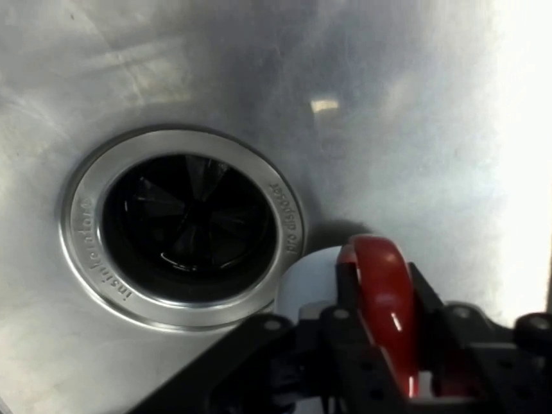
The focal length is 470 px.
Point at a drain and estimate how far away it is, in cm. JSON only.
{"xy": [183, 232], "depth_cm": 26.3}
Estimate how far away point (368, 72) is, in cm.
19.5
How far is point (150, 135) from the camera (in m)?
0.20
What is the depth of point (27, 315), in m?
0.25
